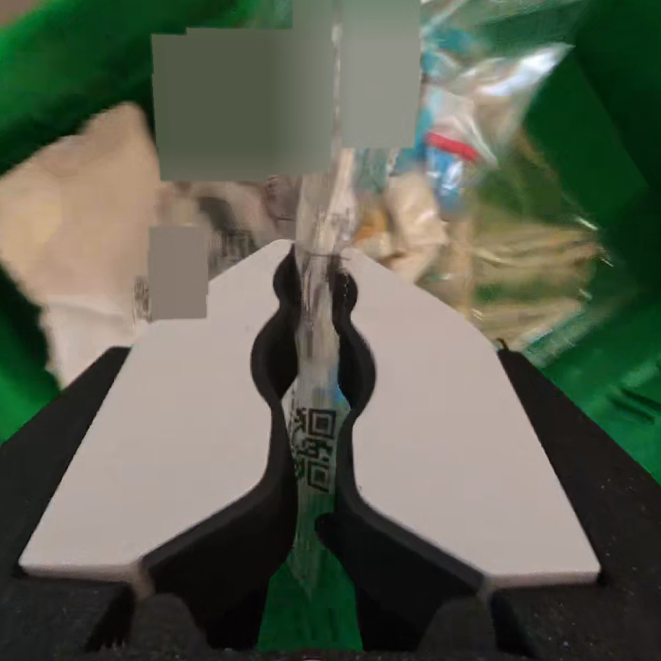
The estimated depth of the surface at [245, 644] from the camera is 222 mm.
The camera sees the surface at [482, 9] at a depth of 179 mm.
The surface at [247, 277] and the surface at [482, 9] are 130 mm apart.
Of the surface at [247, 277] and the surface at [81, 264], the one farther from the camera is the surface at [81, 264].
